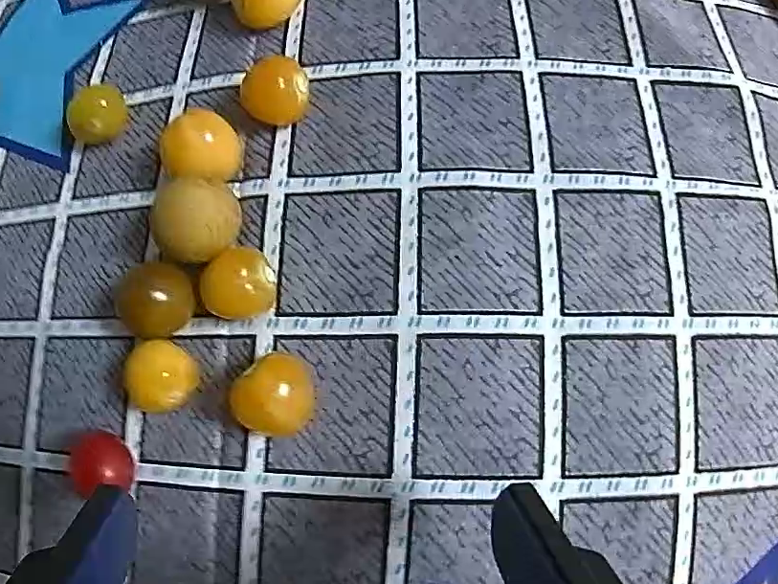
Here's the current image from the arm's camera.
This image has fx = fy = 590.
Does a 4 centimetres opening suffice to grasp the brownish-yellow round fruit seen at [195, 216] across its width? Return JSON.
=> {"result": true}
